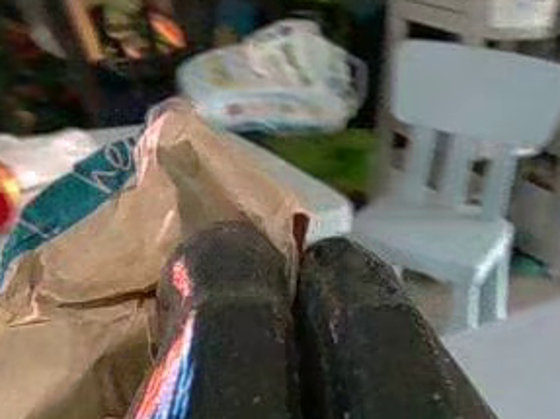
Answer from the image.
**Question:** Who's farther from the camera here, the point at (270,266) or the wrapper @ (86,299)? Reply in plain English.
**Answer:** Between the point at (270,266) and the wrapper @ (86,299), the one lying at greater depth is the wrapper @ (86,299).

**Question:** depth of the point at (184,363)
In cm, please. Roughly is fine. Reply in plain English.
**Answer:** The point at (184,363) is at a depth of 6 centimetres.

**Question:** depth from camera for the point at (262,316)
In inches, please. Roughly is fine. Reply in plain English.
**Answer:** The point at (262,316) appears at a camera distance of 3 inches.

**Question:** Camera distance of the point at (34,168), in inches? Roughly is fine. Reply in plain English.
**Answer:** From the lens, the point at (34,168) is about 47 inches away.

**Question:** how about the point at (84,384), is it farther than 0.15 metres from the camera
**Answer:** No.

